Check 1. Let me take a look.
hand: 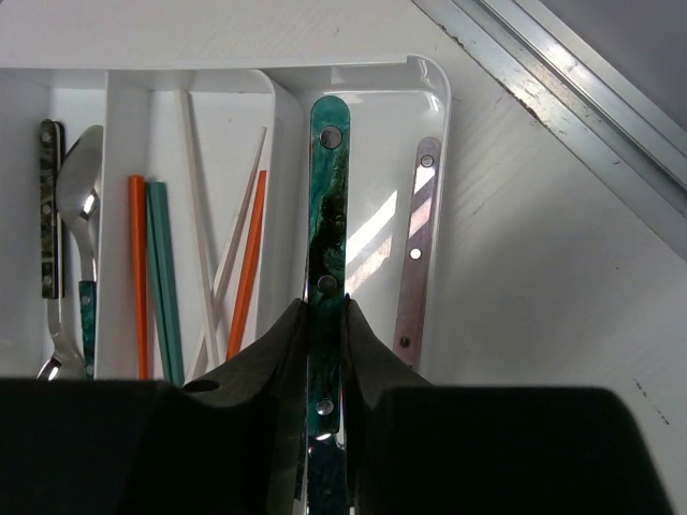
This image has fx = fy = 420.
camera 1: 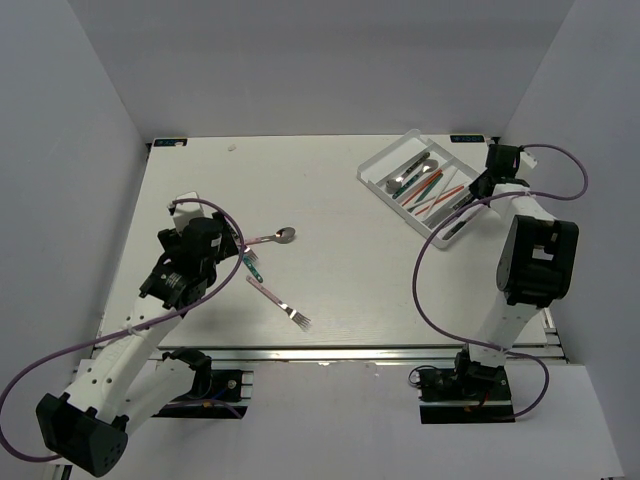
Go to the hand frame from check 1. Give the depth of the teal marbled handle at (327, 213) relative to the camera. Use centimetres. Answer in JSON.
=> {"answer_cm": 13.2}
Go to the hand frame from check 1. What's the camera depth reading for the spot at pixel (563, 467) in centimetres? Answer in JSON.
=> {"answer_cm": 3.0}
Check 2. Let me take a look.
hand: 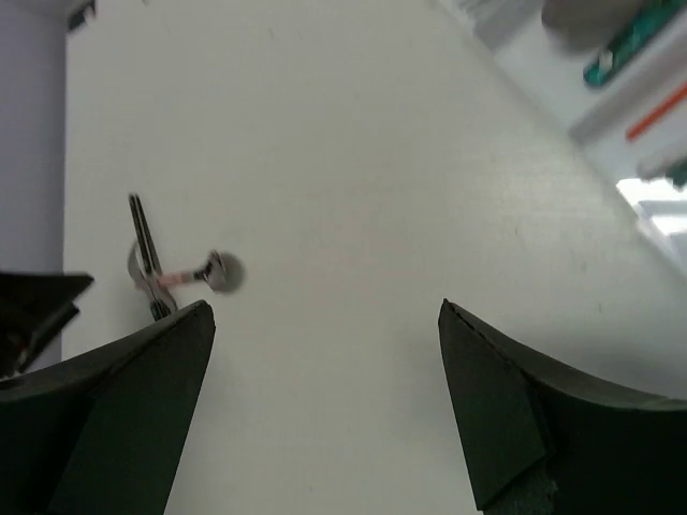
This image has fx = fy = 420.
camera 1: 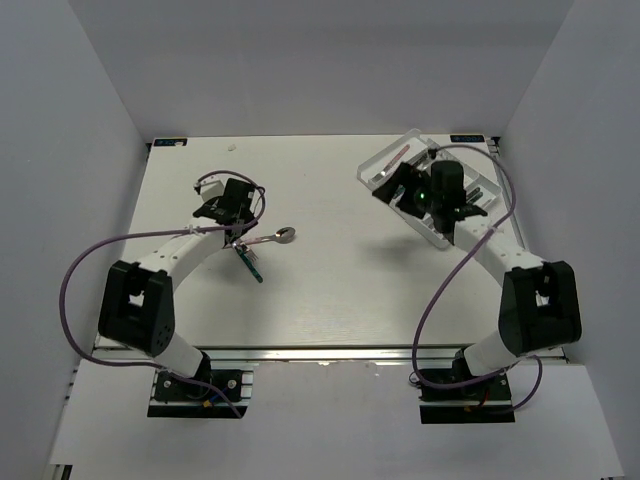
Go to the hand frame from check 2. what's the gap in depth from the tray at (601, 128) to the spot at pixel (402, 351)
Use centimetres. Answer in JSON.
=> {"answer_cm": 8.1}
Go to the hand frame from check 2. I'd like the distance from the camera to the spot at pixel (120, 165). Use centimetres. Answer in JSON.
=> {"answer_cm": 56.8}
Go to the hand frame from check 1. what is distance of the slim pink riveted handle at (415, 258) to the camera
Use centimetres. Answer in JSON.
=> {"answer_cm": 21.5}
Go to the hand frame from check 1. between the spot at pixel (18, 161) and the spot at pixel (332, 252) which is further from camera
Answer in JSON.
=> {"answer": "spot at pixel (18, 161)"}
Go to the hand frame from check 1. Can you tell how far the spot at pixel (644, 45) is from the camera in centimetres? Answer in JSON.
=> {"answer_cm": 19.1}
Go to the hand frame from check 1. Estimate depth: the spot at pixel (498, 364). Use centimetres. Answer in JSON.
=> {"answer_cm": 21.6}
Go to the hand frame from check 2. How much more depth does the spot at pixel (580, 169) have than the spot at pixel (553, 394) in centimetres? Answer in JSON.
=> {"answer_cm": 15.7}
